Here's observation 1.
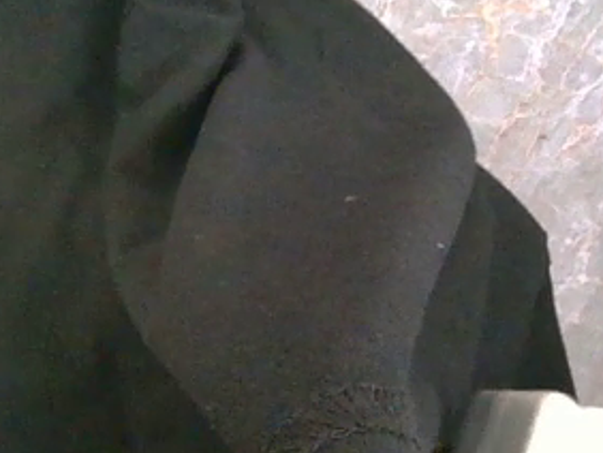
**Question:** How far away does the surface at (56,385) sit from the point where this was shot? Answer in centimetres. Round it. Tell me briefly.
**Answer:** Close to 33 centimetres.

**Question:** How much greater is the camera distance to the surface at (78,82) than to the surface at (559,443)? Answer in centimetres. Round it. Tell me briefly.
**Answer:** By about 20 centimetres.

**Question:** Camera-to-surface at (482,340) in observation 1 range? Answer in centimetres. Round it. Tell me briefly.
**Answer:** Close to 35 centimetres.

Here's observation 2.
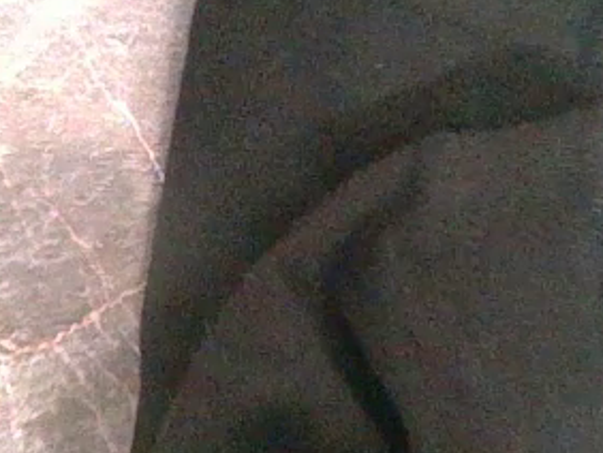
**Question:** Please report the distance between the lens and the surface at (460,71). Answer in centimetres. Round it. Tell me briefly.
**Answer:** It's about 15 centimetres away.

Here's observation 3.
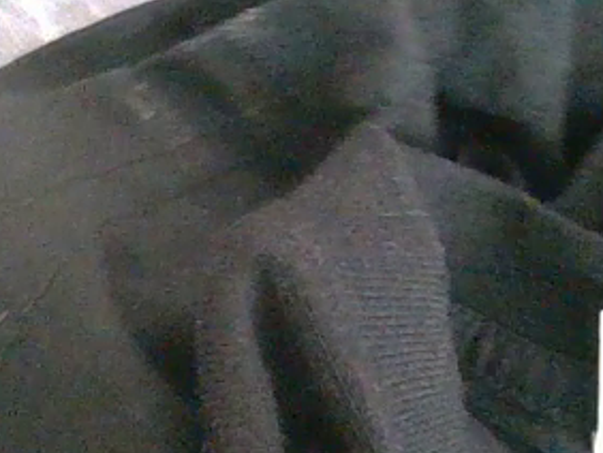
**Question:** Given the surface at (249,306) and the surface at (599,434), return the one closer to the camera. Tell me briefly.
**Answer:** The surface at (249,306), it seems.

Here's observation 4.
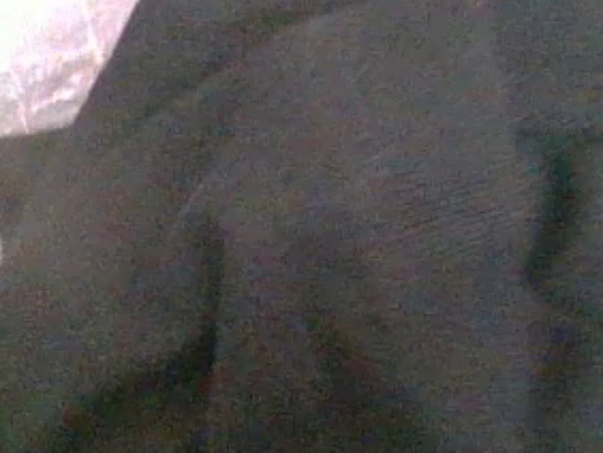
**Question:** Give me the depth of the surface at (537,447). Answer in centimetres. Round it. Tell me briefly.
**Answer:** 12 centimetres or so.

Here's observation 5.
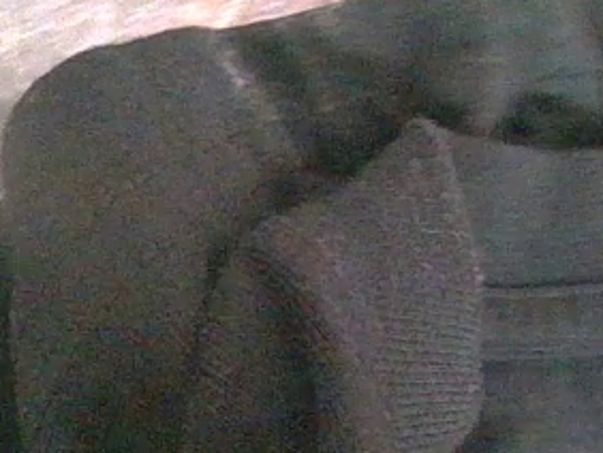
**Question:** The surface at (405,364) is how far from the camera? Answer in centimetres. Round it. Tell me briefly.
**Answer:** Somewhere near 9 centimetres.

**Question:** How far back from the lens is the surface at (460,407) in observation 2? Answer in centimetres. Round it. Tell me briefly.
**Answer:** 13 centimetres, roughly.

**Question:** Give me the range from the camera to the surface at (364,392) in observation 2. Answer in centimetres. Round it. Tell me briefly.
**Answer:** I'd say 13 centimetres.

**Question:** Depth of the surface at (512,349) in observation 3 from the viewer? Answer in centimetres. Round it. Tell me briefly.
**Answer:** 12 centimetres.

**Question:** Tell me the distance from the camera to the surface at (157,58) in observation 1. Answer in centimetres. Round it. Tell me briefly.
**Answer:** Around 36 centimetres.

